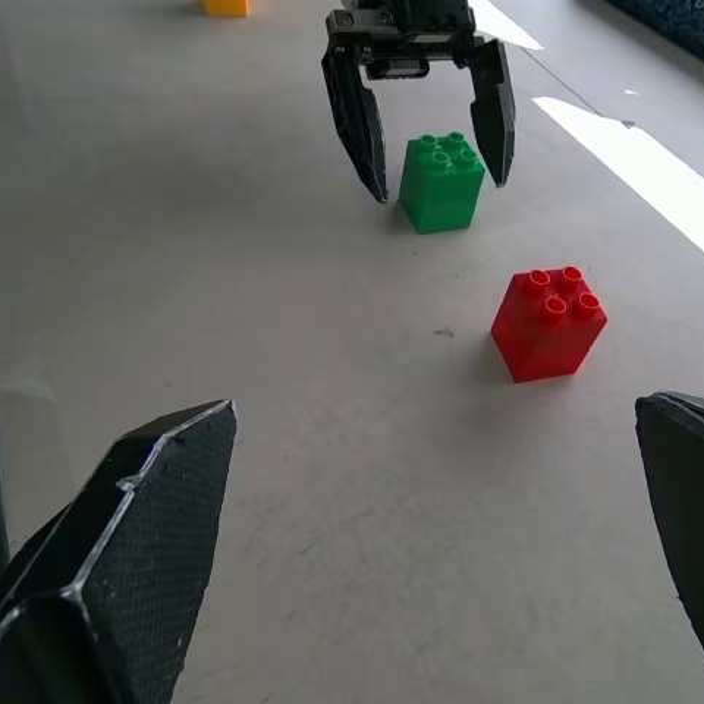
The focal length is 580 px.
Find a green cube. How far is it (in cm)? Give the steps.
Pixel: (442, 182)
Edge pixels: (434, 230), (449, 134)
Span in the image = √((449 - 434)² + (230 - 134)²) = 97 px
Physical span ≈ 4.4 cm
Distance = focal length · physical span / span in the image = 580 · 4.4 / 97 = 26.3 cm
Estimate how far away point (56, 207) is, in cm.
26.1
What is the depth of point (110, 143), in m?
0.295
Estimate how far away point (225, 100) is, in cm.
33.0
